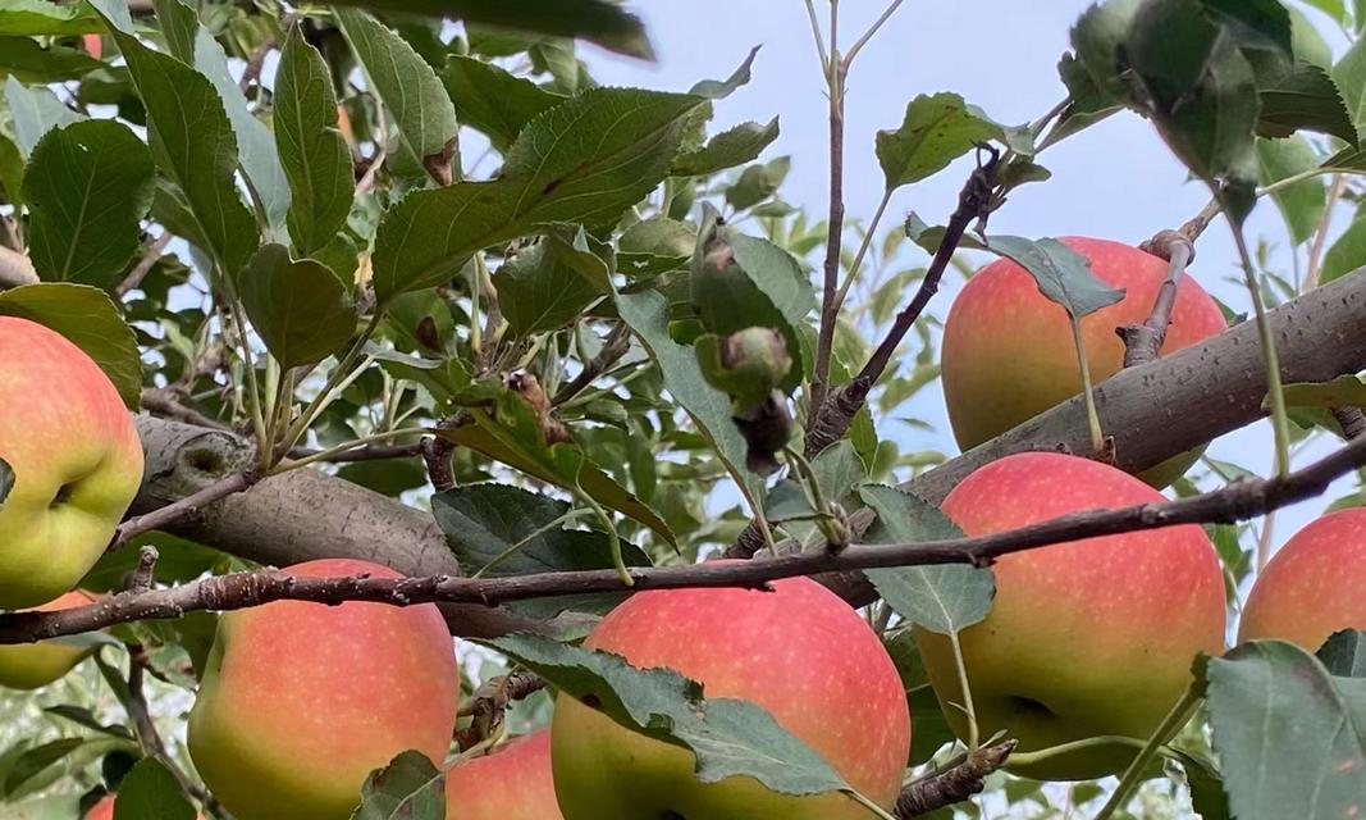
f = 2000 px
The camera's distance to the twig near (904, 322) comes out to 53.2 centimetres.
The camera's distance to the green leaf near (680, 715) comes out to 41.2 centimetres.
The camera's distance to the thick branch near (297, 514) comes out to 59.3 centimetres.
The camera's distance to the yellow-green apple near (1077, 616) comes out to 47.6 centimetres.
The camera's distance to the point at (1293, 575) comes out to 50.4 centimetres.
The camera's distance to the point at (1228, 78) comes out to 35.8 centimetres.
